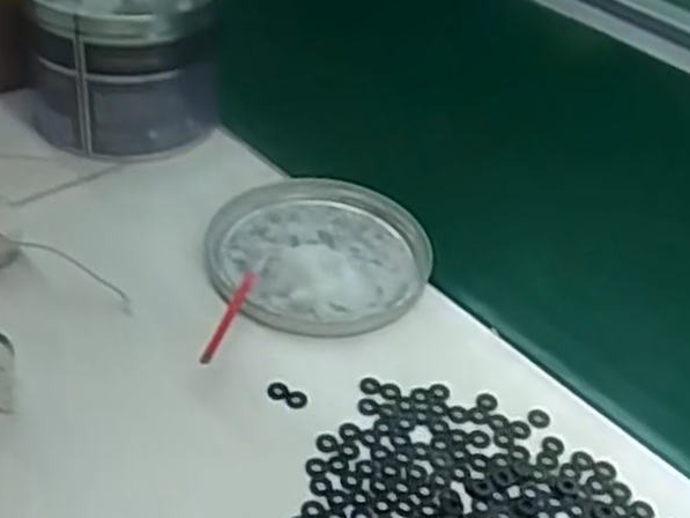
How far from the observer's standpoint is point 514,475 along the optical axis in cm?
42.1

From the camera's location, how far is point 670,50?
2.595 feet

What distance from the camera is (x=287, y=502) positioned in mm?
394

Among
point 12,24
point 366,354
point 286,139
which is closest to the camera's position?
point 366,354

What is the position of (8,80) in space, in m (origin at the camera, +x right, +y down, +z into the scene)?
(-0.218, -0.116, 0.572)

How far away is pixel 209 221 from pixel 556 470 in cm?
23.9

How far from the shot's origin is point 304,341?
1.556ft

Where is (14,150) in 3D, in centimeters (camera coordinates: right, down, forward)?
(-20.5, -6.7, 54.7)

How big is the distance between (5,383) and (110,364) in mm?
59

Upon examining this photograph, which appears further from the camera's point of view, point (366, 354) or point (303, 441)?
point (366, 354)

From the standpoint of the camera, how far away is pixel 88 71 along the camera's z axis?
21.27 inches

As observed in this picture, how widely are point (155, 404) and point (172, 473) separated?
4.4cm

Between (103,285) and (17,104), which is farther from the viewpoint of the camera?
(17,104)

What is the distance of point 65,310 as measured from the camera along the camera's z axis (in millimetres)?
482

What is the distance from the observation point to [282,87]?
813 millimetres

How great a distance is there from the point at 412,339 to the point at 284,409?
84 millimetres

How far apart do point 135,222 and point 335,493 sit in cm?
21.4

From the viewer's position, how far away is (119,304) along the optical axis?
1.570 feet

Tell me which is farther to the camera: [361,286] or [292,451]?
[361,286]

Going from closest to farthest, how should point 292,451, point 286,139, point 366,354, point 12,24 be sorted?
point 292,451
point 366,354
point 12,24
point 286,139

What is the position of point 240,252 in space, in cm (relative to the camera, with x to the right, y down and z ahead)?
(-6.1, -0.4, 52.0)

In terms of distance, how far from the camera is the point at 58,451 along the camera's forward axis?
1.352ft

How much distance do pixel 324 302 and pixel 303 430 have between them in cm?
8.6
